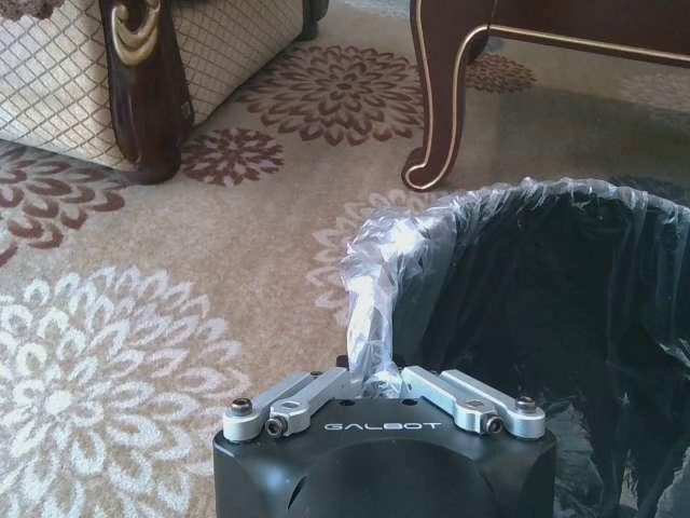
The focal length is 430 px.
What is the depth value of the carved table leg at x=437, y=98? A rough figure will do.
0.73 metres.
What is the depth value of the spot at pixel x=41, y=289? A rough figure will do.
0.64 metres.
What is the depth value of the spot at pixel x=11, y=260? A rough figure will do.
0.68 metres.
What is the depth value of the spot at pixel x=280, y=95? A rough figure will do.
1.12 metres.
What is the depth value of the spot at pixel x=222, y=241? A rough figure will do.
0.74 metres.
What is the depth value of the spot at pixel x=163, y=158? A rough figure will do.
0.81 metres.
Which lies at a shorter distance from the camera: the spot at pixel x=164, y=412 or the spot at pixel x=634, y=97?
The spot at pixel x=164, y=412.
